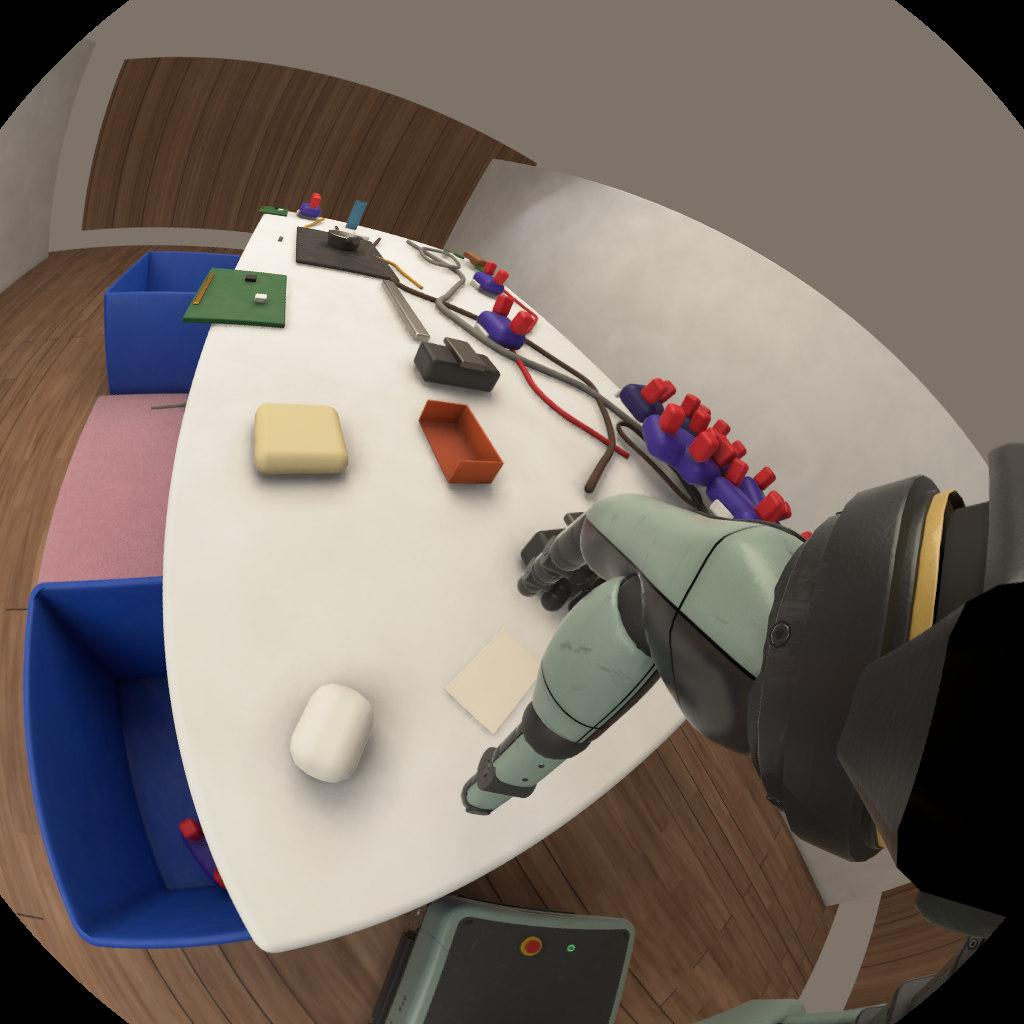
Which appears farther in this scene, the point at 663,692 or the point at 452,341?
the point at 452,341

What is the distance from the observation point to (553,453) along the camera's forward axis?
63.3cm

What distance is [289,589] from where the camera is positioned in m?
0.27

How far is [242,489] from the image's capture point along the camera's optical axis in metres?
0.30

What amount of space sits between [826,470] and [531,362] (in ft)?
4.07

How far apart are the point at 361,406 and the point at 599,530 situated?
0.44 meters

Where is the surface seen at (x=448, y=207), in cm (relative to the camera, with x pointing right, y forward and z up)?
(-79.1, 371.3, 379.5)

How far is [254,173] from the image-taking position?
226.7cm

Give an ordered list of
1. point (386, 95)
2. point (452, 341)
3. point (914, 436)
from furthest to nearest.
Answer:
point (386, 95)
point (914, 436)
point (452, 341)

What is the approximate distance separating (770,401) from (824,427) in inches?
10.33

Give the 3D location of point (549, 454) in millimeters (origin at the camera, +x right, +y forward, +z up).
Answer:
(61, 624, 94)

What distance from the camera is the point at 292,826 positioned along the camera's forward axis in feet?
0.51

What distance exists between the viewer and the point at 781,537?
63 millimetres

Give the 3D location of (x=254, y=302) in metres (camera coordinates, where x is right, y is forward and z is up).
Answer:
(-0.449, 0.498, 0.366)

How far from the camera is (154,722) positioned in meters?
0.52

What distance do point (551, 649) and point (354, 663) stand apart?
221mm

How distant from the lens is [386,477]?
0.41 metres

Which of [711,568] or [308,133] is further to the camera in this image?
[308,133]

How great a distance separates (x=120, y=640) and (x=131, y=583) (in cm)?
22.5

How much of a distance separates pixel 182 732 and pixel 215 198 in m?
5.01

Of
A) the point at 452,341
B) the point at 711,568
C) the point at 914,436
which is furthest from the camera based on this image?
the point at 914,436

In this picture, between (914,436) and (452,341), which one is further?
(914,436)

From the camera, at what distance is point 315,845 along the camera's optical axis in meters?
0.15
